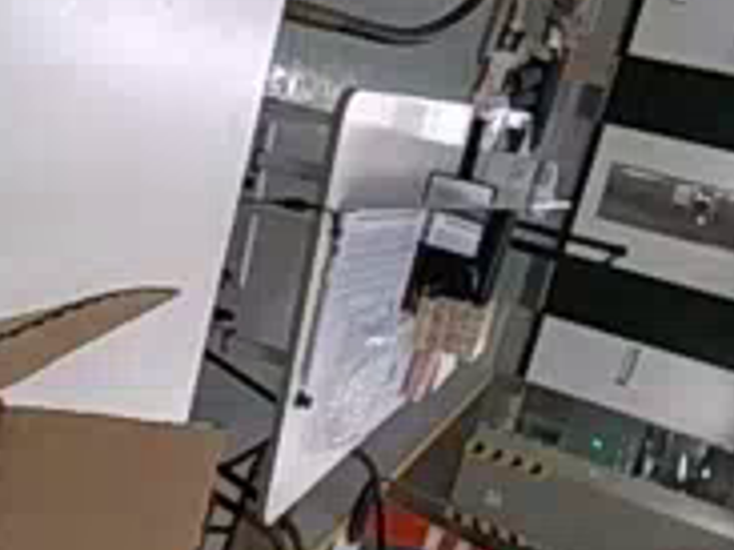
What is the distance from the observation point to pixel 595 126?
1021.8cm

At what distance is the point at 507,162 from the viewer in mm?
1462

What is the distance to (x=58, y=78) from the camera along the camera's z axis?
39.0cm

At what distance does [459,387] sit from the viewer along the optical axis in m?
7.697

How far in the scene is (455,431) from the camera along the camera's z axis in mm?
8857

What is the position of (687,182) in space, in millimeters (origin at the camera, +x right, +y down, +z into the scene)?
(3507, -995, 10061)

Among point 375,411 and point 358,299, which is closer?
point 358,299

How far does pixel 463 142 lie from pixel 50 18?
120.8 centimetres

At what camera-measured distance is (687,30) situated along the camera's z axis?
9853 millimetres

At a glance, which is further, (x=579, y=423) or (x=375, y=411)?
(x=579, y=423)

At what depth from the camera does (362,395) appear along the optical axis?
140.8 centimetres

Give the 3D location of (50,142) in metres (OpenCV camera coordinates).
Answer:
(-0.147, -0.061, 0.395)

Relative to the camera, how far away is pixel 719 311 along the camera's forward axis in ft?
33.107

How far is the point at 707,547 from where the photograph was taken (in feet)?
25.544

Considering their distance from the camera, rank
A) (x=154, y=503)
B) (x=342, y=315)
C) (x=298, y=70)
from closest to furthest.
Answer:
(x=154, y=503), (x=342, y=315), (x=298, y=70)

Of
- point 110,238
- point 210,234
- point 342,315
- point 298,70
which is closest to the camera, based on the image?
point 110,238

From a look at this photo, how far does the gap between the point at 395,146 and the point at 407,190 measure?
122mm

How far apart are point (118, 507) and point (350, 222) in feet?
2.619

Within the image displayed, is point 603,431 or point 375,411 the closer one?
point 375,411

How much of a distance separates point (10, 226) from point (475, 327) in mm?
1298

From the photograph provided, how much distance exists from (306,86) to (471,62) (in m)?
2.090

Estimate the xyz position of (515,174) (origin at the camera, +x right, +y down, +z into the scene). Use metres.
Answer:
(0.236, -0.160, 1.460)

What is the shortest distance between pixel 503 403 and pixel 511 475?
2.506 meters
